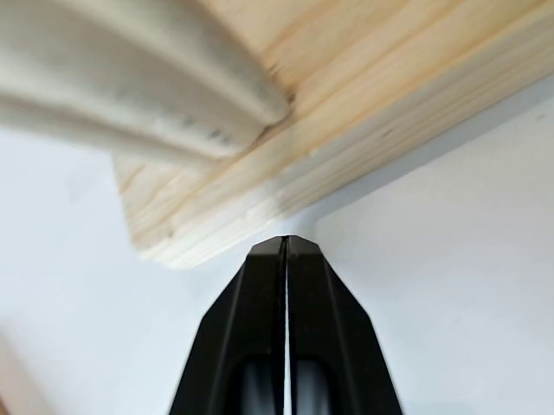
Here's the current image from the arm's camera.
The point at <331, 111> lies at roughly 8 centimeters from the camera.
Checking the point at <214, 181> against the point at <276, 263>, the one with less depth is the point at <276, 263>.
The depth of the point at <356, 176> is 10 centimeters.
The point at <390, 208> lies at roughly 9 centimeters from the camera.
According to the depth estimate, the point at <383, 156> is 9 centimeters from the camera.
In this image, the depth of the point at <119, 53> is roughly 6 centimeters.
